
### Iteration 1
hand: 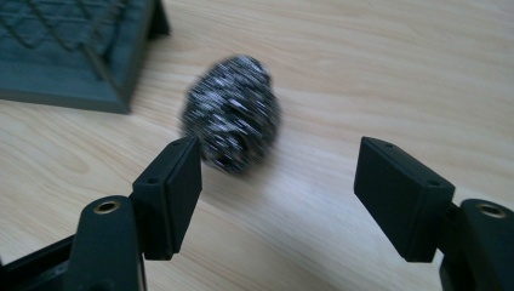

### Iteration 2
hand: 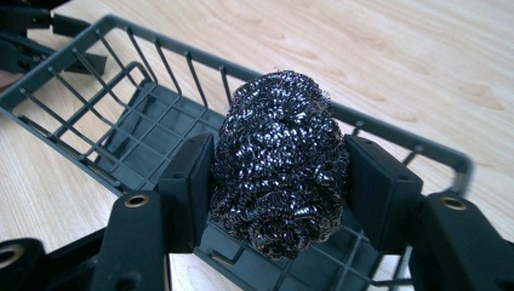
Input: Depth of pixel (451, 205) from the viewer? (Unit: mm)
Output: 66 millimeters
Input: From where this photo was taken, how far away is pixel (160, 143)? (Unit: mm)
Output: 204 millimeters
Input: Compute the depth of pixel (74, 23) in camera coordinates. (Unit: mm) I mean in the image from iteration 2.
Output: 309 millimeters
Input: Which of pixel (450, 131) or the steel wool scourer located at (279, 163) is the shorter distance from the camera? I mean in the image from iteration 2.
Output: the steel wool scourer located at (279, 163)
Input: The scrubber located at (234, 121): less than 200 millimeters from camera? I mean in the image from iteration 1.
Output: yes
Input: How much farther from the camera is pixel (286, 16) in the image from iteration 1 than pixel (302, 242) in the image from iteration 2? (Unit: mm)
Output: 168 millimeters
